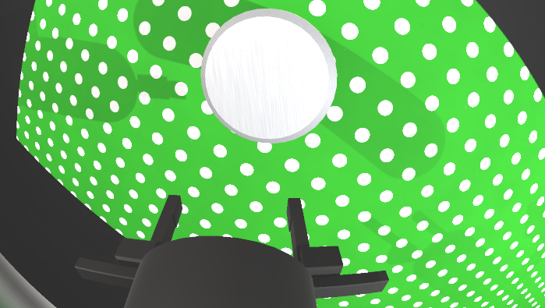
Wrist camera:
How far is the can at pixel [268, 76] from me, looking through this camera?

roughly 0.120 metres

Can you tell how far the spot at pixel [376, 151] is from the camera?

roughly 0.254 metres

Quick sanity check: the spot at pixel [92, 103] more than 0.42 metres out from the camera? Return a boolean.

false

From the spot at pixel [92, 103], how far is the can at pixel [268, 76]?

roughly 0.275 metres

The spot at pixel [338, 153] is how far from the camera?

roughly 0.261 metres

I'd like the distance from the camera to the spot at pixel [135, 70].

roughly 0.256 metres

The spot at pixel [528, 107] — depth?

roughly 0.201 metres

